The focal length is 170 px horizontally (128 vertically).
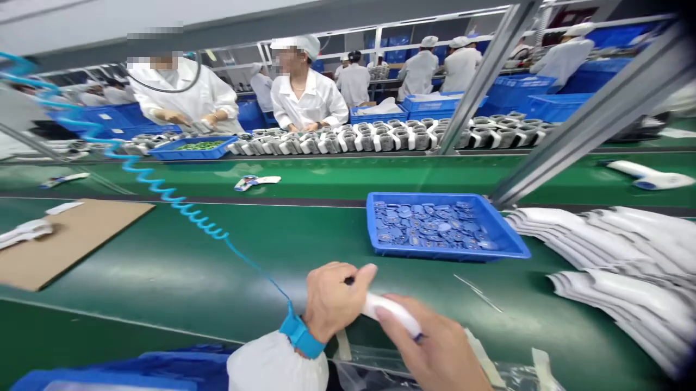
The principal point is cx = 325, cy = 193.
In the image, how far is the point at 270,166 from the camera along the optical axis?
87.7 cm

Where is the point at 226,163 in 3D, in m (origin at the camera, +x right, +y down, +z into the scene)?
(-0.510, -0.205, 0.878)

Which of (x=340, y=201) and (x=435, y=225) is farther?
(x=340, y=201)

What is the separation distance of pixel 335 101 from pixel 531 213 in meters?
1.111

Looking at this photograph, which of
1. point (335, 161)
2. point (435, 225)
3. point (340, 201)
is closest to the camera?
point (435, 225)

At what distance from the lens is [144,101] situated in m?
0.896

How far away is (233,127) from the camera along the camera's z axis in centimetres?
113.1

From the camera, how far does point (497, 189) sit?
0.400 m

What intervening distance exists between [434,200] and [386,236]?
0.600ft

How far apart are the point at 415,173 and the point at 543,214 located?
1.559 ft

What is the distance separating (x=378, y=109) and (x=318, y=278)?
6.913 feet

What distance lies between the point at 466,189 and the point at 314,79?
1096mm

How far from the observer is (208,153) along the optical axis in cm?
80.9

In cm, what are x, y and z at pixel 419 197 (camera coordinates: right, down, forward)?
(24.0, 1.6, 42.8)

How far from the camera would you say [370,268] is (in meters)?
0.255

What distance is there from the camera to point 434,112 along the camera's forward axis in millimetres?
1644

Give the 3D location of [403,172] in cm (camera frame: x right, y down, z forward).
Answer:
(36.5, -12.5, 79.0)

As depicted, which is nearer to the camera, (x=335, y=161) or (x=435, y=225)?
(x=435, y=225)

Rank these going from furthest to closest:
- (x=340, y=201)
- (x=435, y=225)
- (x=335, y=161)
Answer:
(x=335, y=161) > (x=340, y=201) > (x=435, y=225)

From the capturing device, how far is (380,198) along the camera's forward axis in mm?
426

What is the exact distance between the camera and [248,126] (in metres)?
2.923

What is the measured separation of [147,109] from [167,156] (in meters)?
0.426
